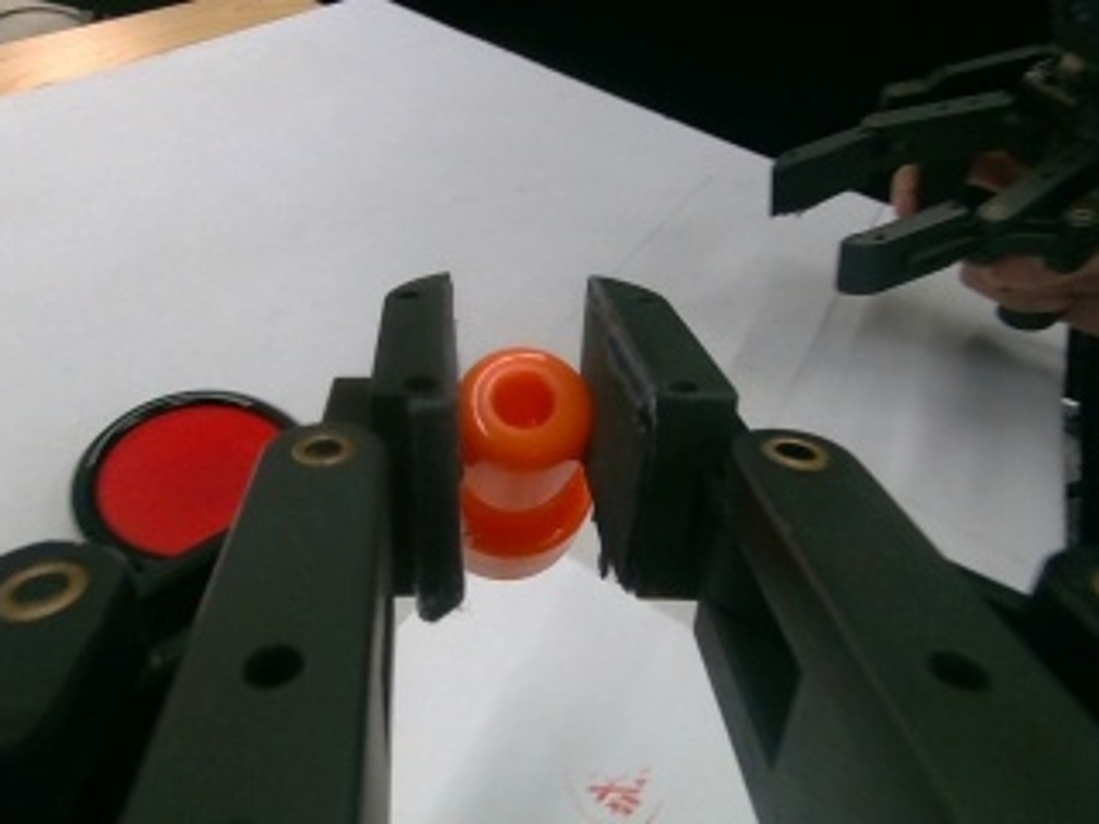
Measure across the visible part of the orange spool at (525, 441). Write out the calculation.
Actual size ≈ 3.4 cm
Edges: (525, 348), (525, 575)
Size in pixels = 575 - 348 = 227 px
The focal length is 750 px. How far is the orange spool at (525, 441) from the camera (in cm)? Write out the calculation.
Depth = focal length × actual size / size in pixels = 750 × 3.4 / 227 = 11.2 cm
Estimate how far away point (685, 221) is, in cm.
39.3
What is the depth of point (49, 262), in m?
0.283
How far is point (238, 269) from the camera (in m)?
0.300
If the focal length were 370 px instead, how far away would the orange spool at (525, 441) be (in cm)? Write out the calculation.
Depth = focal length × actual size / size in pixels = 370 × 3.4 / 227 = 5.5 cm
